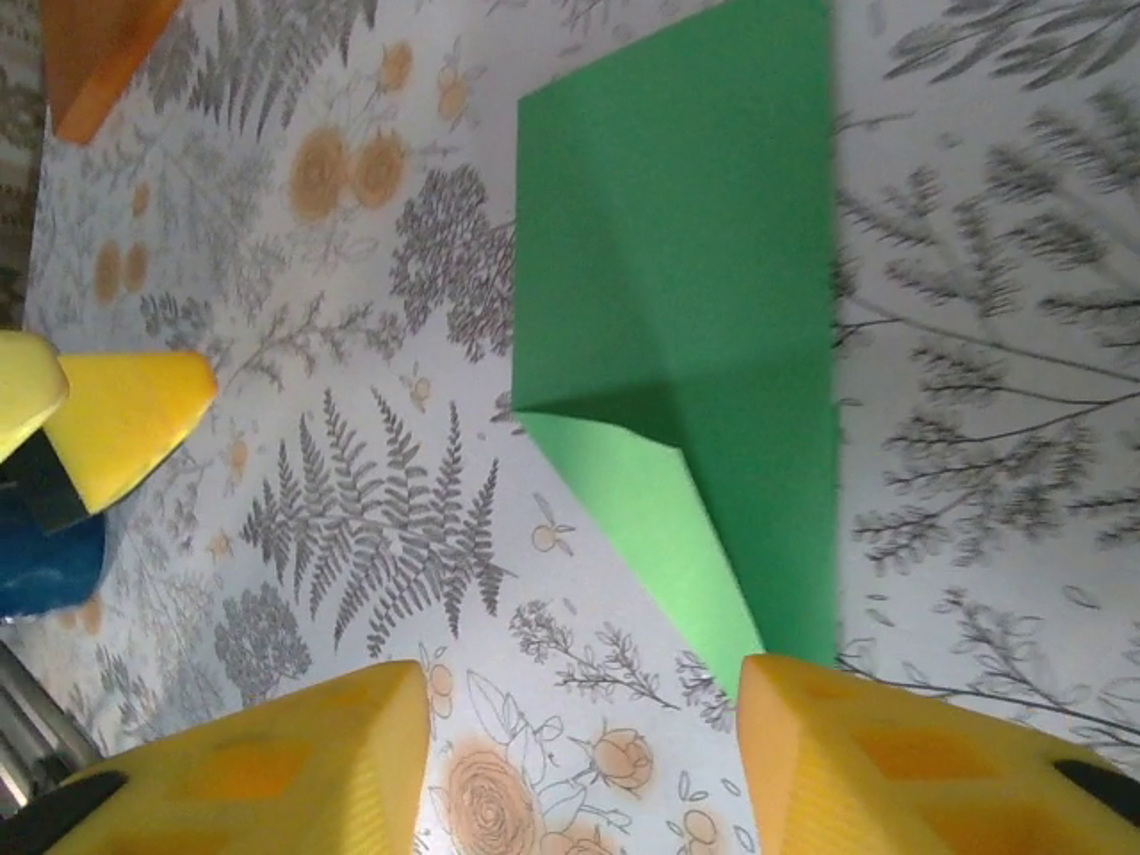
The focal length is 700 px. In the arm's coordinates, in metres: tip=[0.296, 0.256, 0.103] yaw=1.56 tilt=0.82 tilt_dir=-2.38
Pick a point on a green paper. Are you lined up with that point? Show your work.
Green paper: pixel (674, 214)
Spot straight below the gripper: (806, 609)
Gap right in the image: about -0.030 m
Gap up in the image: about 0.104 m
Image right, in the arm's axes = (cos(yaw), sin(yaw)) = (cos(1.56), sin(1.56)) = (0.011, 1.000)
Image up, in the arm's axes = (-sin(yaw), cos(yaw)) = (-1.000, 0.011)
Move = gap right * image right + gap up * image up = -0.030 * (0.011, 1.000) + 0.104 * (-1.000, 0.011) = (-0.104, -0.029) m
New position = tip + move = (0.296, 0.256) + (-0.104, -0.029) = (0.192, 0.227) m
Distance to move = sqrt((-0.104)^2 + (-0.029)^2) = 0.108 m
Lined up (within 0.02 m)? 0.108 >= 0.02, so no
